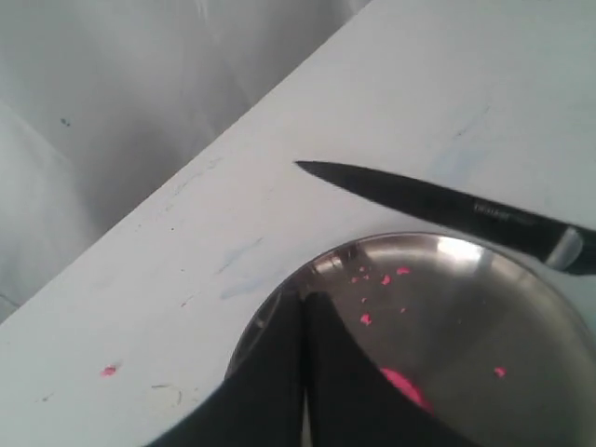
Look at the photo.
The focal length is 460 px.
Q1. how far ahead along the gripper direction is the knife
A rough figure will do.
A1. 8 inches

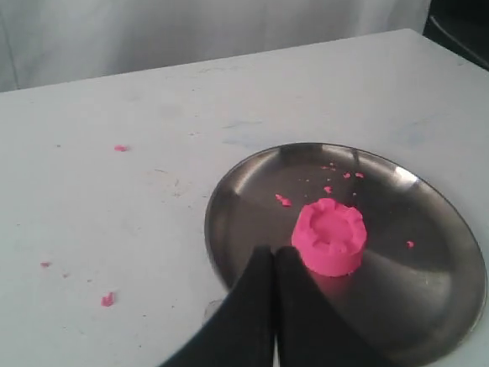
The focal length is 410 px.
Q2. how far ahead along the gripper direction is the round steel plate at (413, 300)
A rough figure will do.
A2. 7 inches

